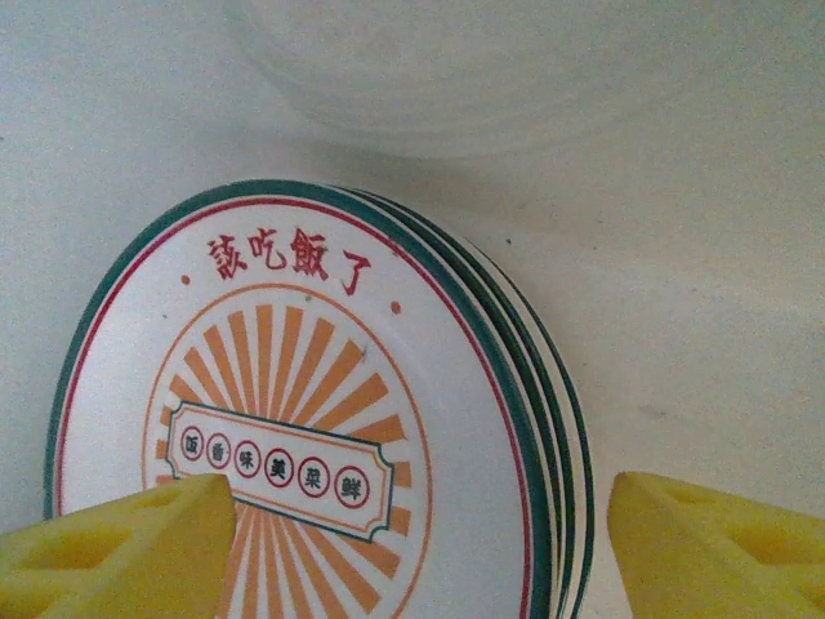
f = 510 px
Input: How far forward is the plates at [284, 387], measured from the fingertips along where the gripper points?
Output: 2.1in
Input: Which side of the fingers is the plates at [284, 387] on, and how far over?
Output: 1.6in to the left
